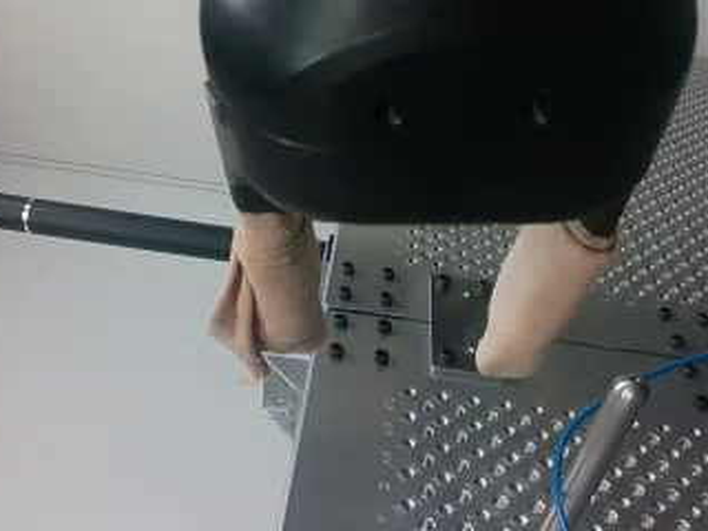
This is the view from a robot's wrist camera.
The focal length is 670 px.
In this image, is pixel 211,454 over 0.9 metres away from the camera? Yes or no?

yes

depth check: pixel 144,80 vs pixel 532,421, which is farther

pixel 144,80

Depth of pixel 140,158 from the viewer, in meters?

1.76 metres

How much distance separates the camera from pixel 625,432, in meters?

0.22 metres

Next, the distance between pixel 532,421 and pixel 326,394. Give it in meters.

0.13 metres

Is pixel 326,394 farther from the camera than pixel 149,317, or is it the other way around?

pixel 149,317

